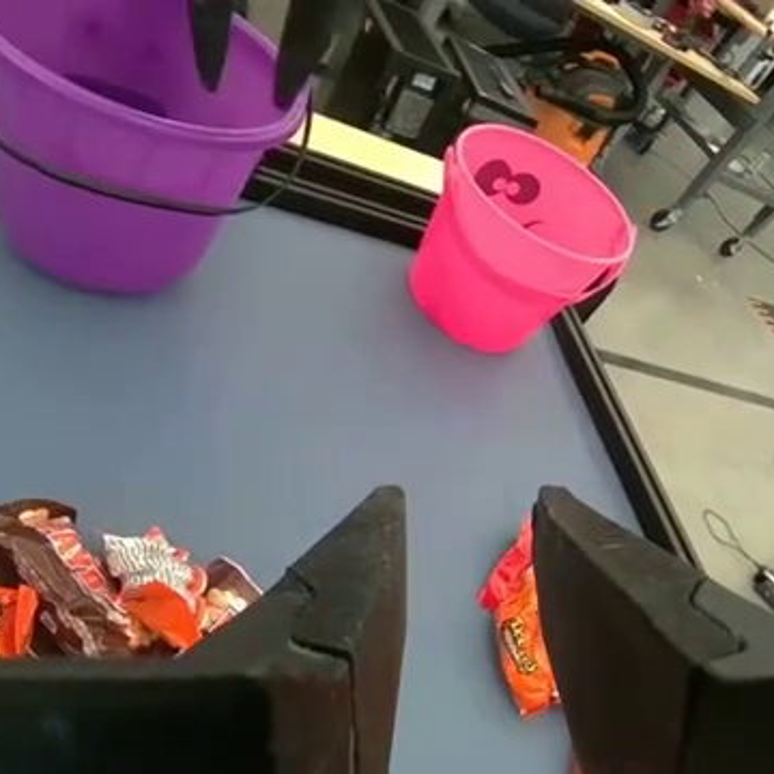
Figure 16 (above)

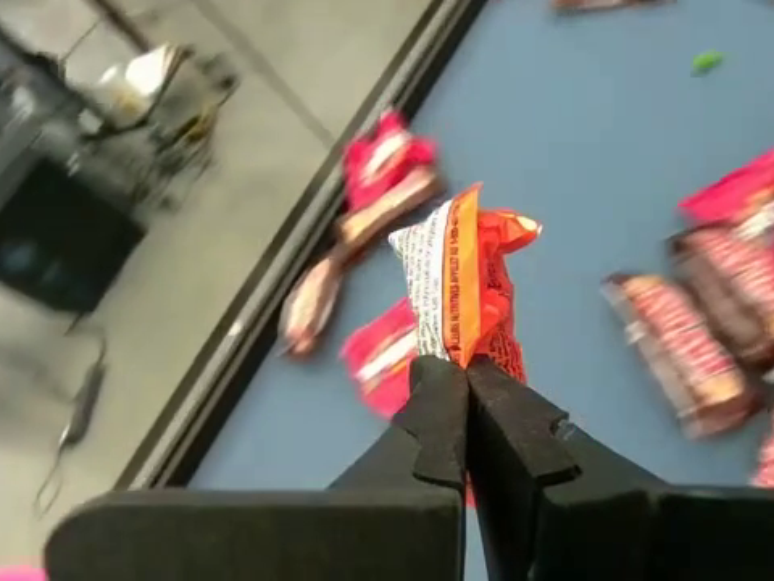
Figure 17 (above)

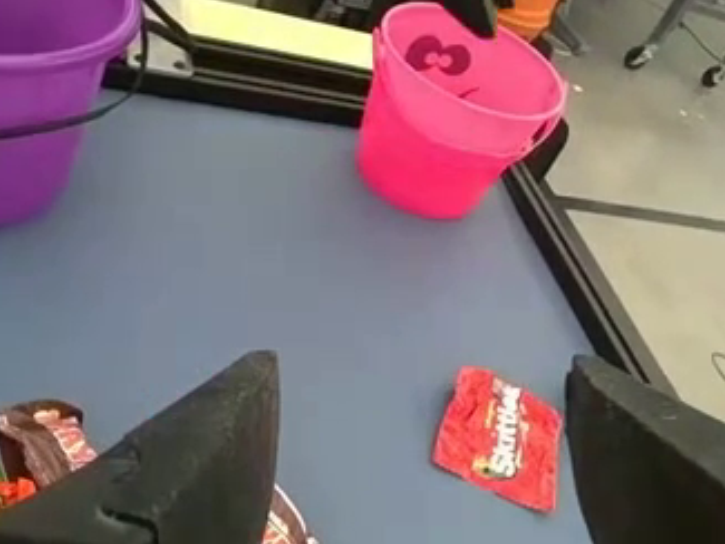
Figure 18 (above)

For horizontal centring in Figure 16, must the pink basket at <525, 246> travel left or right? left
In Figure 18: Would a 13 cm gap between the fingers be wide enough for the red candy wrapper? Yes.
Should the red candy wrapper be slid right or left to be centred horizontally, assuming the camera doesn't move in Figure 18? left
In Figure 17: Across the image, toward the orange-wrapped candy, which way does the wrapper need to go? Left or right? left
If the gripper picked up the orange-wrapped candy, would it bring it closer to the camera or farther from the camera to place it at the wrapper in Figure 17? farther
